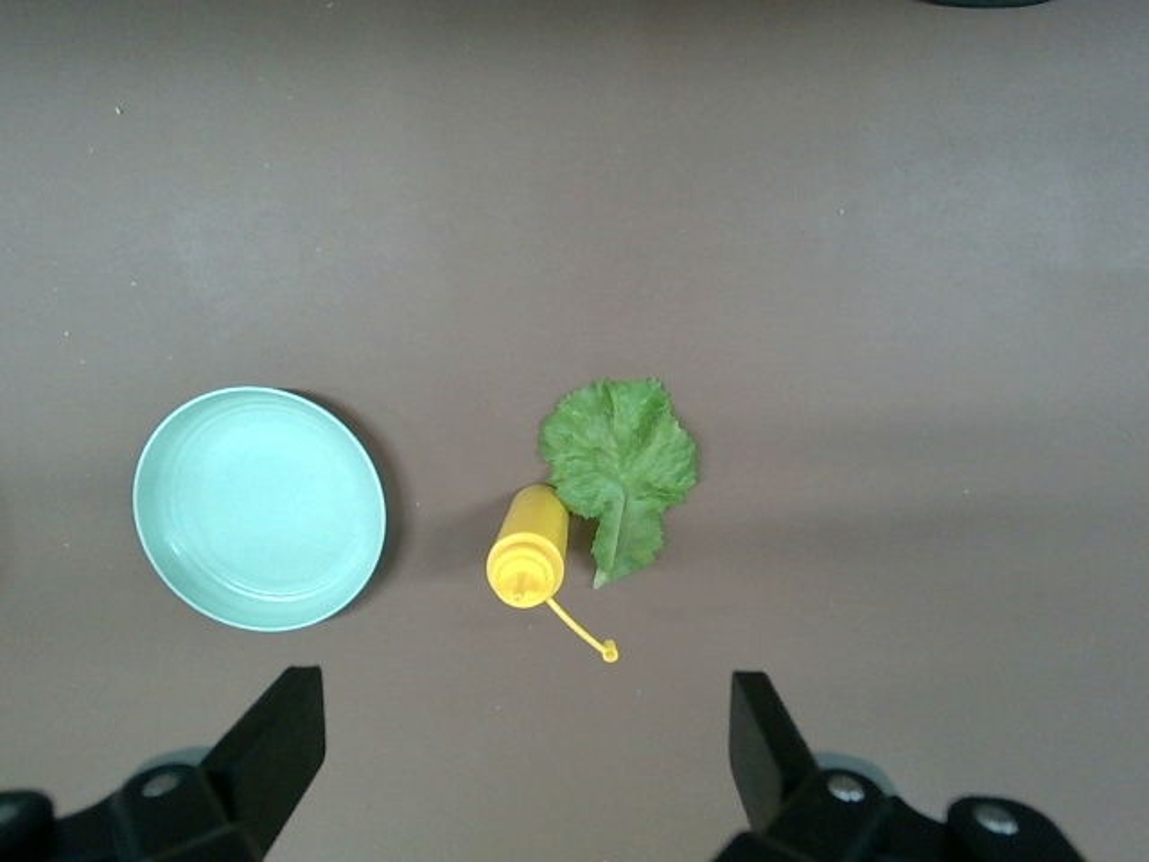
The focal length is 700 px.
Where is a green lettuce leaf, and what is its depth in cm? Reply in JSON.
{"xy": [616, 448], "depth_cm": 53.8}
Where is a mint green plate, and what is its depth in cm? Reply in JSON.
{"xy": [257, 498], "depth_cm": 55.7}
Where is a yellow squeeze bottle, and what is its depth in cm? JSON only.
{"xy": [528, 555], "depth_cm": 41.4}
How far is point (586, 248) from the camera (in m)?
0.526
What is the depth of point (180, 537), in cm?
55.8
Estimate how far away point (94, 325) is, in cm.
54.1
